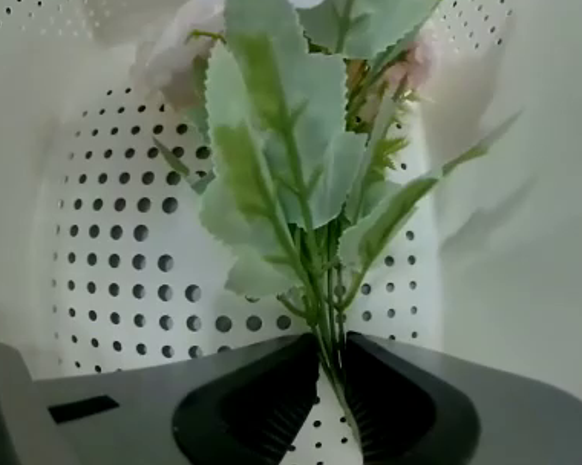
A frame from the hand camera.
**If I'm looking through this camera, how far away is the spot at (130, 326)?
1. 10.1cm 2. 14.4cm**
1

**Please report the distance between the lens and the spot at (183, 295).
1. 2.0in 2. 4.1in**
2

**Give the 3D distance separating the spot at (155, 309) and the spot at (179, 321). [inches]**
0.5in

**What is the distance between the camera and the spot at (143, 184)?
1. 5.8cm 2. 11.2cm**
2

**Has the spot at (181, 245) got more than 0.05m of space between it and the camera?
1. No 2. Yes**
2

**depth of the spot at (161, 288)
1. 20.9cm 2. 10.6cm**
2

